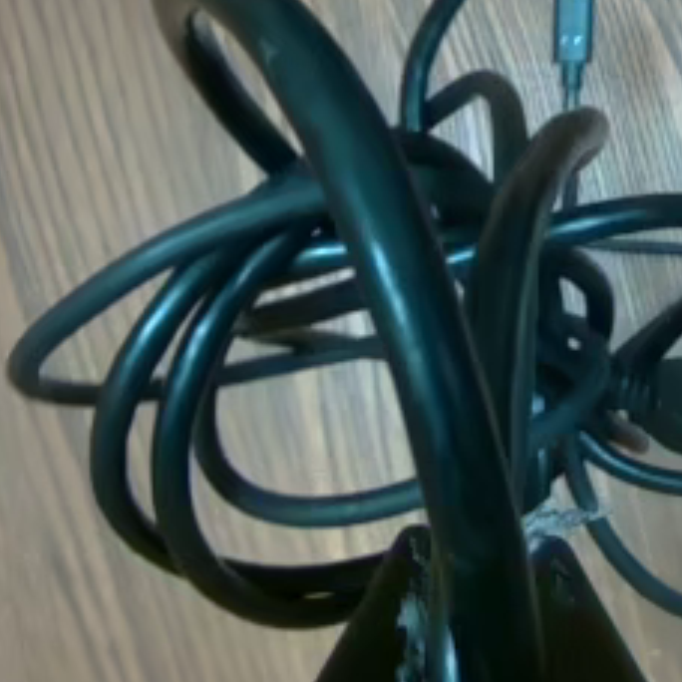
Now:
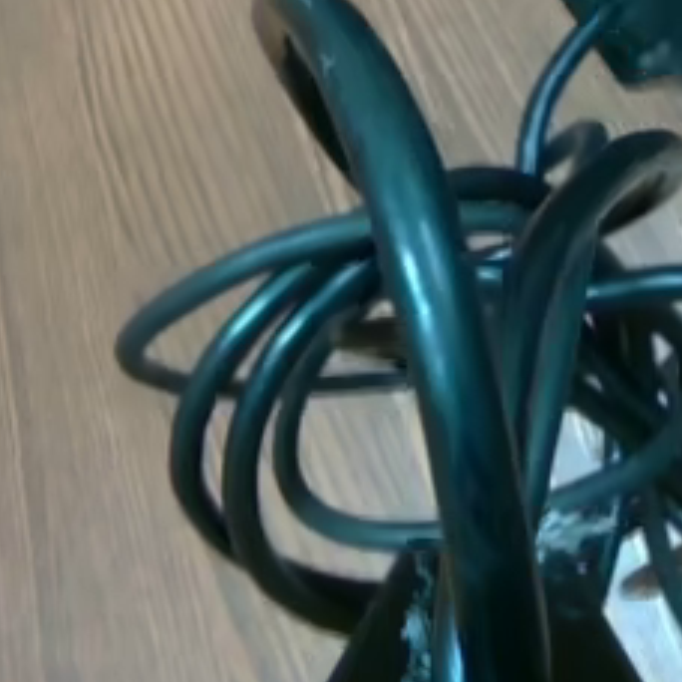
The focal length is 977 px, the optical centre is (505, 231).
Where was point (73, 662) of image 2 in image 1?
out of view
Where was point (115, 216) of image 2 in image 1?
out of view
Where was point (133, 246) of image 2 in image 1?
out of view
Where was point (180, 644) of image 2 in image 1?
out of view
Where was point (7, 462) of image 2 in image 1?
out of view
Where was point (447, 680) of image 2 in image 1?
on the gripper
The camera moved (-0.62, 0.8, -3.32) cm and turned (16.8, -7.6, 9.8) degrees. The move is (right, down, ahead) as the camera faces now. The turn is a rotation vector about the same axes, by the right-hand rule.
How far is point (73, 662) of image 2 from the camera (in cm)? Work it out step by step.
Match in image 1: out of view, so can't triangulate
Estimated depth ≈ 45.0 cm
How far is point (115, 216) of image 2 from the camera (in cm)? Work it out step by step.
Match in image 1: out of view, so can't triangulate
Estimated depth ≈ 51.7 cm
